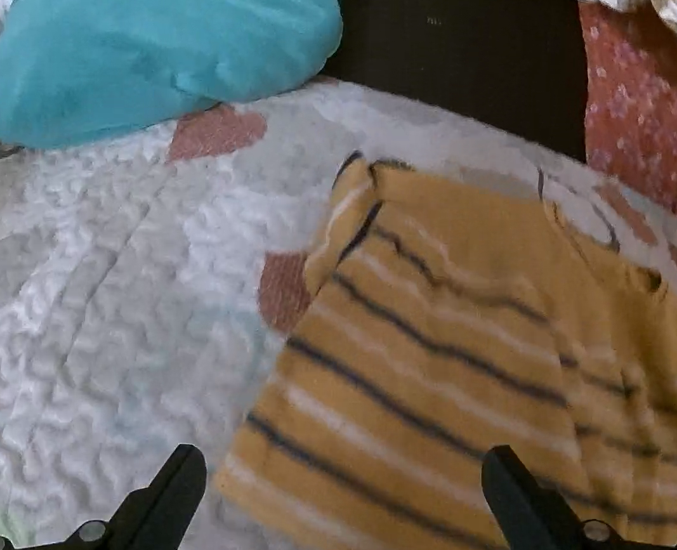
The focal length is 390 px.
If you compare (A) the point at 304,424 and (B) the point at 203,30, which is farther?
(B) the point at 203,30

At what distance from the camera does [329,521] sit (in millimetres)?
140

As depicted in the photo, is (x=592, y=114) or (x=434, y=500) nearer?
(x=434, y=500)

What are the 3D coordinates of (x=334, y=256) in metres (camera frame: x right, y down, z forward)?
(-0.003, -0.011, 0.221)

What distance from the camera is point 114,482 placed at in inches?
5.64

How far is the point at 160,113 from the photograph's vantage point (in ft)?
0.992

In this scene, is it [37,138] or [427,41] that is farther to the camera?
[427,41]

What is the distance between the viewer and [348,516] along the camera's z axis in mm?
142

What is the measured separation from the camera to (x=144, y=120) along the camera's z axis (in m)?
0.298

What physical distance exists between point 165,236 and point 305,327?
0.425 ft

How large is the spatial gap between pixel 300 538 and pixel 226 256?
0.563 ft

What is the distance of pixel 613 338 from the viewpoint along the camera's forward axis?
0.218 metres

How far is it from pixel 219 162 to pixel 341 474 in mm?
251

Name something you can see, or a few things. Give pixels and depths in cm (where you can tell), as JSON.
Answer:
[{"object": "teal cushion", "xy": [157, 23]}, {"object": "white quilted mat", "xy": [61, 308], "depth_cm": 19.6}]

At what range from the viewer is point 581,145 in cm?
43.4

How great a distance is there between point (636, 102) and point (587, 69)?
8.2cm

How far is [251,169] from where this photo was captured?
0.976ft

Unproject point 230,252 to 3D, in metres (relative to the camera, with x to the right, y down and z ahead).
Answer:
(-0.069, -0.016, 0.245)
